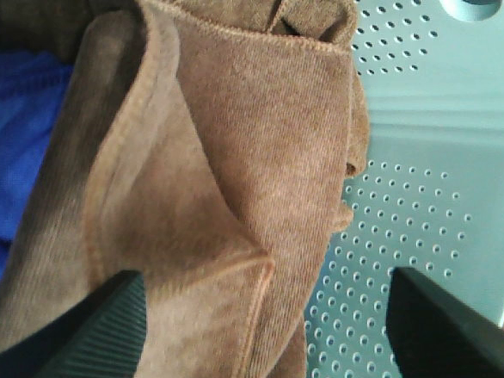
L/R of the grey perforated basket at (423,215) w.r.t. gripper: right
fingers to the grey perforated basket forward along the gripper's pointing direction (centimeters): 12.1
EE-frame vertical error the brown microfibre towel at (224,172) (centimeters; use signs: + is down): -0.3
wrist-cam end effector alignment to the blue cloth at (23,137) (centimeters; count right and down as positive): -8.4, -3.6
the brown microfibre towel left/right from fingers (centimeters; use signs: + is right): -1.9
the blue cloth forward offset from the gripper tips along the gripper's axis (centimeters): 4.6
